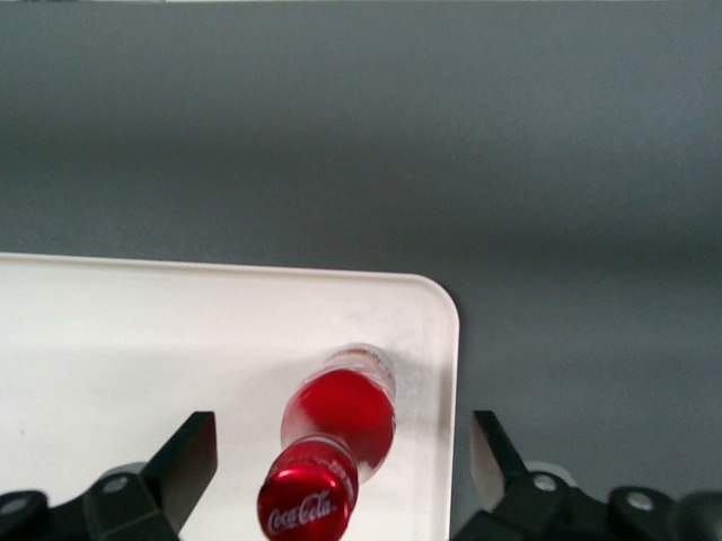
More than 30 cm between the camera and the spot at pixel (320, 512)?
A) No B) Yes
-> A
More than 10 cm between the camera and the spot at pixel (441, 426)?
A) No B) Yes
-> B
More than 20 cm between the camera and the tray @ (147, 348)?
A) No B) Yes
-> B
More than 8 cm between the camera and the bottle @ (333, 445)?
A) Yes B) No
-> A
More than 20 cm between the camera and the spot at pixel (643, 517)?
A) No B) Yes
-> A
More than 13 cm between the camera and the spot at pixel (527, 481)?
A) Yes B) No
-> B
